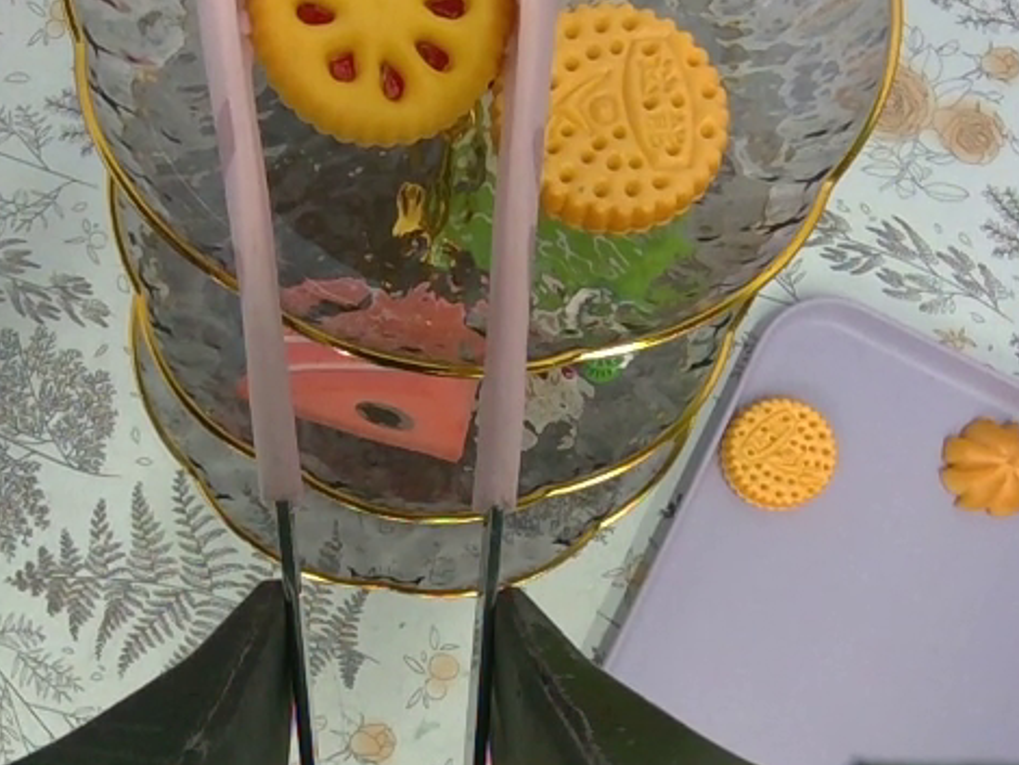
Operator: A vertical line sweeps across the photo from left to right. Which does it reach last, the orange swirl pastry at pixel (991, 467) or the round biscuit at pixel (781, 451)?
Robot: the orange swirl pastry
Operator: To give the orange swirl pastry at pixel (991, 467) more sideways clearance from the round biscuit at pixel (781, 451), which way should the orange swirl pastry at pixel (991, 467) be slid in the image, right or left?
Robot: right
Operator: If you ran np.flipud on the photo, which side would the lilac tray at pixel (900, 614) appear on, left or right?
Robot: right
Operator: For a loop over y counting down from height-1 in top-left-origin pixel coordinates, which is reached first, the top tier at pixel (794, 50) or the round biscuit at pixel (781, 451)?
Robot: the round biscuit
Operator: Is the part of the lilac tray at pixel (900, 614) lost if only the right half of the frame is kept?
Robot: no
